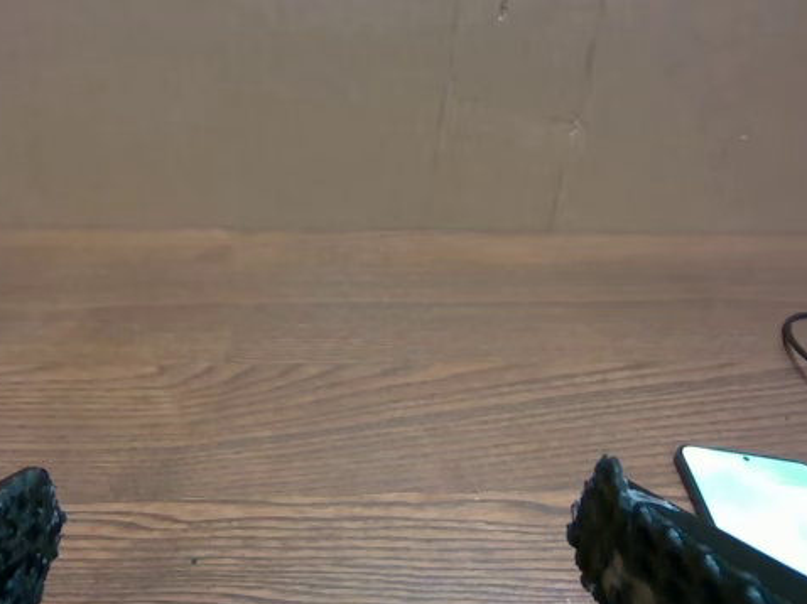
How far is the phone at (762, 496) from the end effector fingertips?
0.328 metres

